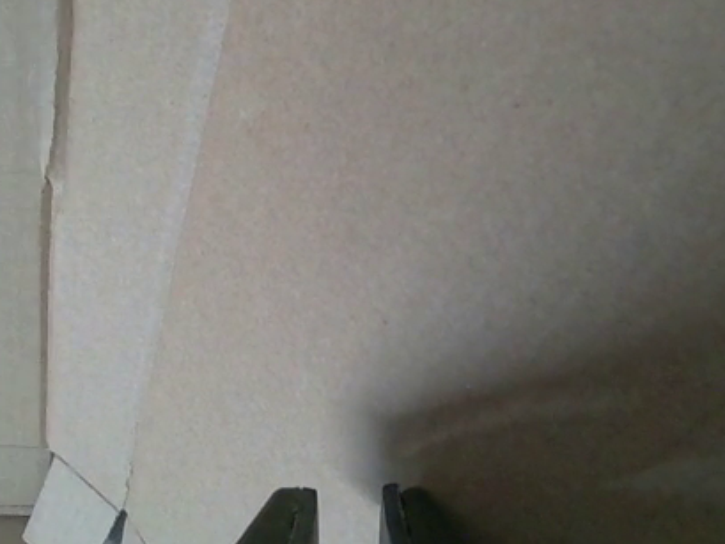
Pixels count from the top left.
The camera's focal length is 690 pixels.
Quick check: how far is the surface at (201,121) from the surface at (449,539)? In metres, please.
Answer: 0.069 metres.
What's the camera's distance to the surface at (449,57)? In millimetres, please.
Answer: 68 millimetres.
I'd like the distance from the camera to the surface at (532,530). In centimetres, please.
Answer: 7.5 centimetres.
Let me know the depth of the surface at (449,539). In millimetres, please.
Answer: 76 millimetres.
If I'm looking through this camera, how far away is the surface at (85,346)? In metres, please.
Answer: 0.168 metres.
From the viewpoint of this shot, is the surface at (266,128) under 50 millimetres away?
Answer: Nope.
